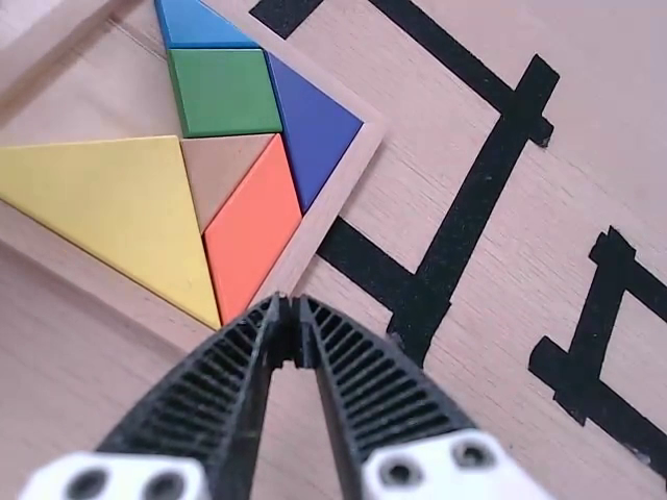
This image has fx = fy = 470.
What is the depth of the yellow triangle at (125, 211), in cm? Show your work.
Actual span ≈ 4.8 cm
Edges: (97, 258), (170, 137)
Apparent span = √((170 − 97)² + (258 − 137)²) = 141 px
Depth = focal length × actual span ÷ apparent span = 470 × 4.8 ÷ 141 = 16.0 cm
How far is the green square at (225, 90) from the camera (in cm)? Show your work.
Actual span ≈ 3.6 cm
Edges: (175, 94), (271, 87)
Apparent span = √((271 − 175)² + (94 − 87)²) = 96 px
Depth = focal length × actual span ÷ apparent span = 470 × 3.6 ÷ 96 = 17.6 cm
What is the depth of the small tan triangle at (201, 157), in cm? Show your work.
Actual span ≈ 2.4 cm
Edges: (181, 142), (238, 184)
Apparent span = √((238 − 181)² + (184 − 142)²) = 71 px
Depth = focal length × actual span ÷ apparent span = 470 × 2.4 ÷ 71 = 15.9 cm
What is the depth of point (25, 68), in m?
0.159
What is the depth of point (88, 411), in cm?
13.9
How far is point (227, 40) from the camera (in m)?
0.183
